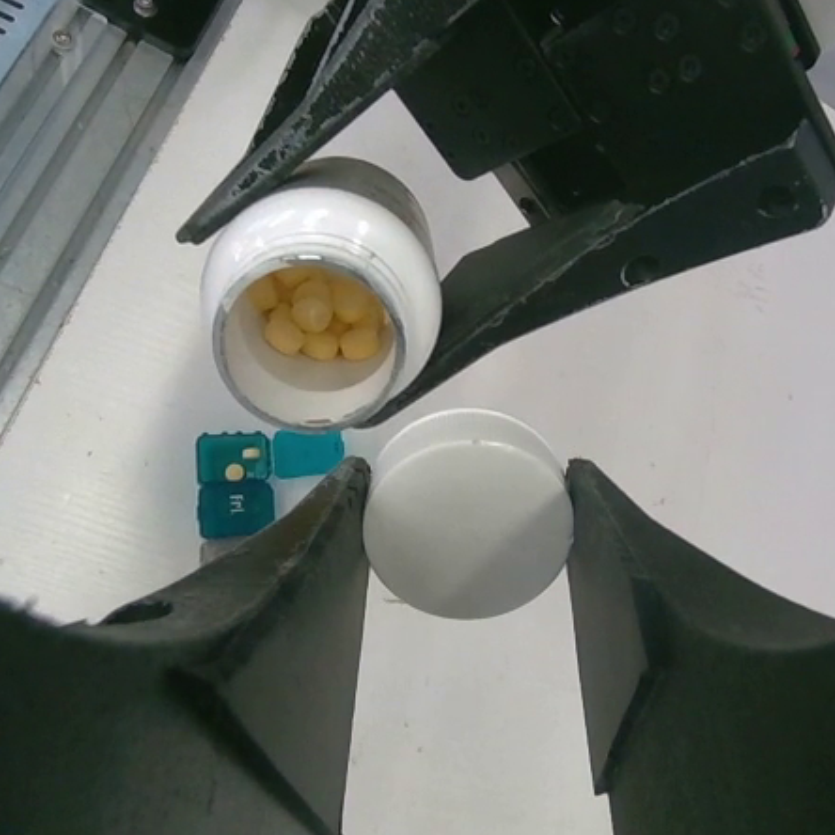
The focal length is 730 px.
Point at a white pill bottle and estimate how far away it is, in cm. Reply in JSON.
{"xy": [345, 217], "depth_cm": 14.3}
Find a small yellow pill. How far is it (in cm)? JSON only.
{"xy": [318, 343], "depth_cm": 15.7}
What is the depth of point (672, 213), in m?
0.16
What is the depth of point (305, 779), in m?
0.09
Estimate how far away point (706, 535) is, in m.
0.55
